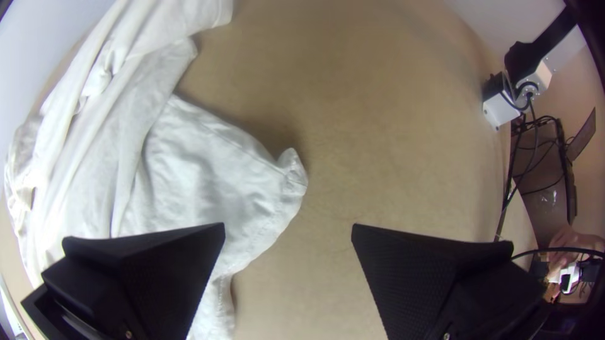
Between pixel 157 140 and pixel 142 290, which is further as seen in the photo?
pixel 157 140

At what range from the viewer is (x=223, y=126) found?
0.609ft

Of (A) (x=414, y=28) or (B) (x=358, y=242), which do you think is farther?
(A) (x=414, y=28)

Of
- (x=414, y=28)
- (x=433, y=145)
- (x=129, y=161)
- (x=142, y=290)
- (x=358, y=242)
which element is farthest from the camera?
(x=414, y=28)

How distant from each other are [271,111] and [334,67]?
0.290ft

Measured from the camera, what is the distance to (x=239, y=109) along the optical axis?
0.625 feet

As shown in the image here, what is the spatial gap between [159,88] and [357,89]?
0.682 feet

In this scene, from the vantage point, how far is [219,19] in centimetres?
19.4

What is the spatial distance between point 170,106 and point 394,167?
227mm

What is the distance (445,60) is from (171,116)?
393mm

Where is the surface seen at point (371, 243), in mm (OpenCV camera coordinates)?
(37, 31, 88)

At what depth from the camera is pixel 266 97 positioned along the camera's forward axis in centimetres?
19.5

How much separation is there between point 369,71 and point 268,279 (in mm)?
238

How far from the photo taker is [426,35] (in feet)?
0.823

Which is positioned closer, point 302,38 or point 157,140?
point 157,140

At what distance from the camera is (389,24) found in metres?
0.241

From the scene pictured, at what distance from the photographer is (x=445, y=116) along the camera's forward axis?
0.716 ft

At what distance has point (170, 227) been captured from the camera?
0.540ft

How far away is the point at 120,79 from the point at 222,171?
17.1 centimetres

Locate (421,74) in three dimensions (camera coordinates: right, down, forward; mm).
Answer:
(178, -133, 227)

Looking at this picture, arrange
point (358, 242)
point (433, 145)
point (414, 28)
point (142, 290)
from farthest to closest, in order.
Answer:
point (414, 28)
point (433, 145)
point (358, 242)
point (142, 290)

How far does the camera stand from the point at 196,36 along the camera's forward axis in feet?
0.668

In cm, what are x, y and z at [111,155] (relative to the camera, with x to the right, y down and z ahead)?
(-18.0, -1.9, 16.9)
